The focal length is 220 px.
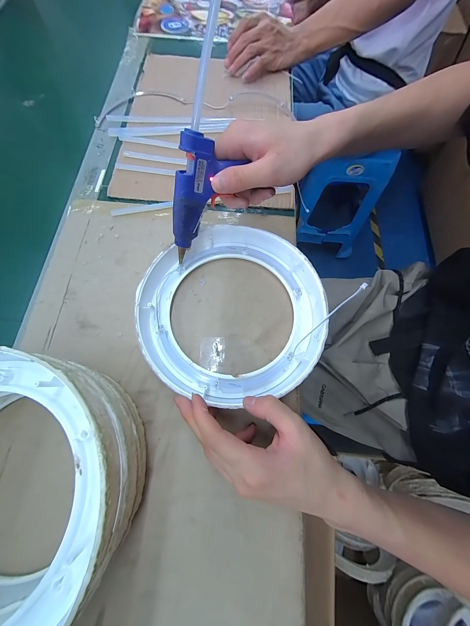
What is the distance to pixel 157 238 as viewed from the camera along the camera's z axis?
31.6 cm

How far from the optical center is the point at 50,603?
0.142 metres

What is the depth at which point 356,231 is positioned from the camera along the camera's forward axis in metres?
1.045

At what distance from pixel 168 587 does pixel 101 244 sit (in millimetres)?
384

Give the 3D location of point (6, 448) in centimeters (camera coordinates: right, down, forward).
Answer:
(-23.7, 14.1, 23.3)

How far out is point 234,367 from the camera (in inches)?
10.45

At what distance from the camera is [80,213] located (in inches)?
12.69

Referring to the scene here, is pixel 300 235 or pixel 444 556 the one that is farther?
pixel 300 235

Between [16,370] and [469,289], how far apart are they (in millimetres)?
534

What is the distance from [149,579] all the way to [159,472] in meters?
0.084

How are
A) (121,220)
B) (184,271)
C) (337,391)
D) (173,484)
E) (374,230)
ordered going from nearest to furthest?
(173,484) < (184,271) < (121,220) < (337,391) < (374,230)

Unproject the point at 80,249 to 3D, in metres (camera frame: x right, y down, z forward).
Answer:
(-0.212, -0.087, 0.307)

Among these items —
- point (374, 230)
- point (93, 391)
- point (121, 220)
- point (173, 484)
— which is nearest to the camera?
point (93, 391)

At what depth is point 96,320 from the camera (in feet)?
0.913

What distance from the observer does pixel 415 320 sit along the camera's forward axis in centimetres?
36.5

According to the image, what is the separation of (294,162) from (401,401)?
1.224ft

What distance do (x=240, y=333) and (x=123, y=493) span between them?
181 mm

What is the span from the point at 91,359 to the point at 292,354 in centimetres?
23.4

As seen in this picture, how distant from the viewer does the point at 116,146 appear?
1.214 feet

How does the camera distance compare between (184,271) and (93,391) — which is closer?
(93,391)

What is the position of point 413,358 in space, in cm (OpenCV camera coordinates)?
(28.4, 7.2, 35.7)

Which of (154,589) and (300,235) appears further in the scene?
(300,235)

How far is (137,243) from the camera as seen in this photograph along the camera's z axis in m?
0.313
